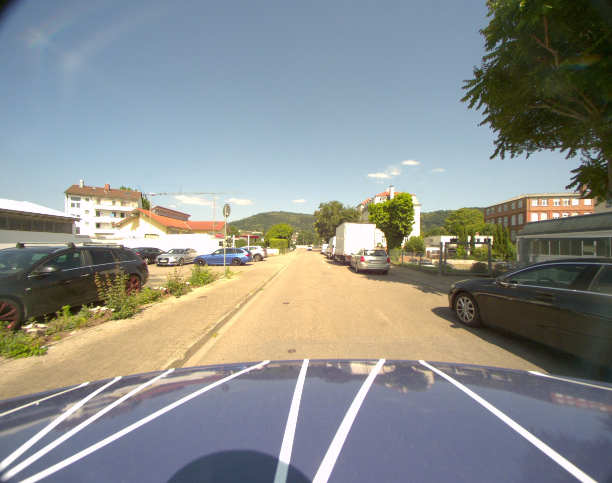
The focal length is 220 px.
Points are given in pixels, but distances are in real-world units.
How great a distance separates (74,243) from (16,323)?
19477 millimetres

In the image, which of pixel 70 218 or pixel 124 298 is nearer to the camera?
pixel 124 298

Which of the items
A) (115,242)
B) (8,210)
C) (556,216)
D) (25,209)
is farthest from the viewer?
(556,216)

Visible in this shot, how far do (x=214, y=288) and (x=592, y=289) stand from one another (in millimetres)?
8641

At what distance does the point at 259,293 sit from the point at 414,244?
59299 mm

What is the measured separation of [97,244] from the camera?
19.7m

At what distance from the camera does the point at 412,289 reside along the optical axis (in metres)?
9.93

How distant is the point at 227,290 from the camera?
7894 mm

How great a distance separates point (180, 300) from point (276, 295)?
2.95 metres

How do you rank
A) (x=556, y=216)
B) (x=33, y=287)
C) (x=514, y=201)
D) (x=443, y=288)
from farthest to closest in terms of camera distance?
(x=514, y=201) → (x=556, y=216) → (x=443, y=288) → (x=33, y=287)

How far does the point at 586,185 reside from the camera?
6.86 meters

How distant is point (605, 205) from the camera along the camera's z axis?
21.3 feet

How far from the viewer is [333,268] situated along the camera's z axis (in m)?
19.2

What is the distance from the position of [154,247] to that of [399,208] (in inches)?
903

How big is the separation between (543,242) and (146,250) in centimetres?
4543

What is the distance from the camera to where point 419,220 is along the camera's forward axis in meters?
62.2

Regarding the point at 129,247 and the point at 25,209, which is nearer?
the point at 25,209

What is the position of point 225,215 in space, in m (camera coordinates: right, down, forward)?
(-3.39, -1.09, 9.55)

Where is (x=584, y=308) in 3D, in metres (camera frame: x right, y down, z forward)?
(3.24, 0.78, 2.57)

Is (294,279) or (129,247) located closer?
(294,279)

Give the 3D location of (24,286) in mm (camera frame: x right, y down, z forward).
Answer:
(-4899, 790, 3908)

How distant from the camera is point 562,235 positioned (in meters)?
26.6

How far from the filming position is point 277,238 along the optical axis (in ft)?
136
